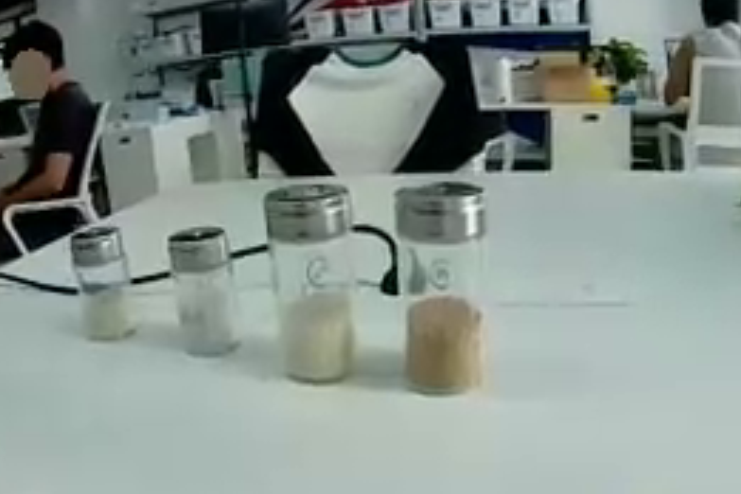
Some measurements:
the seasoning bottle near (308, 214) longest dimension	13.0 centimeters
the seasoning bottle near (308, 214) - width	5.0 centimeters
